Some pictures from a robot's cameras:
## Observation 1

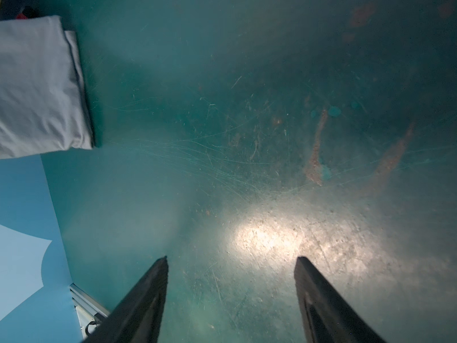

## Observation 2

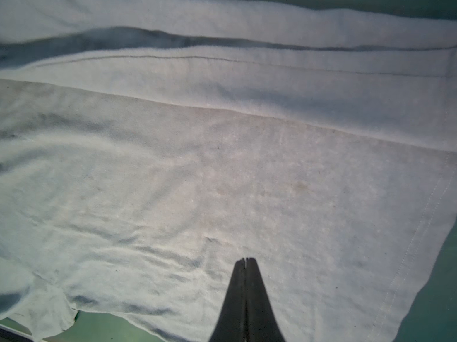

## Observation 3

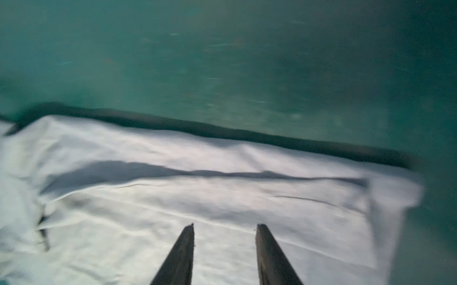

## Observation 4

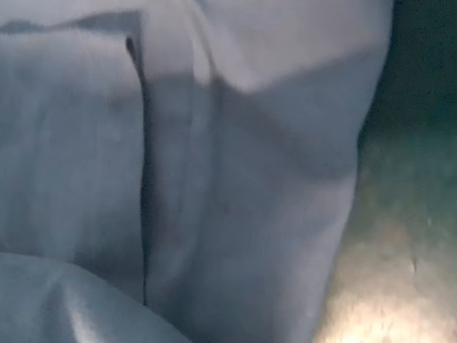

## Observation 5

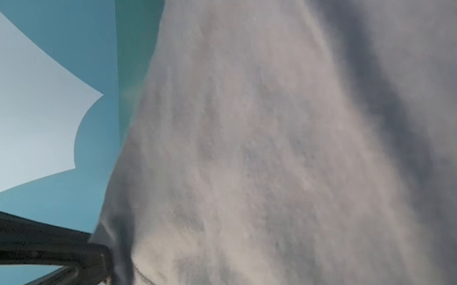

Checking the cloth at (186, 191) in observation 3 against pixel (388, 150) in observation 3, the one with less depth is pixel (388, 150) in observation 3.
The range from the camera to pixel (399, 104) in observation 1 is 12 cm.
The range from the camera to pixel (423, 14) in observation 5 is 5 cm.
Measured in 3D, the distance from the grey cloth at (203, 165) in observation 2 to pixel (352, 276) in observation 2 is 17 cm.
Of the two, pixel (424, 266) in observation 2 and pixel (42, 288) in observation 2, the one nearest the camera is pixel (424, 266) in observation 2.
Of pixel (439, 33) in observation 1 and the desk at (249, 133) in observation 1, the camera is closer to pixel (439, 33) in observation 1.
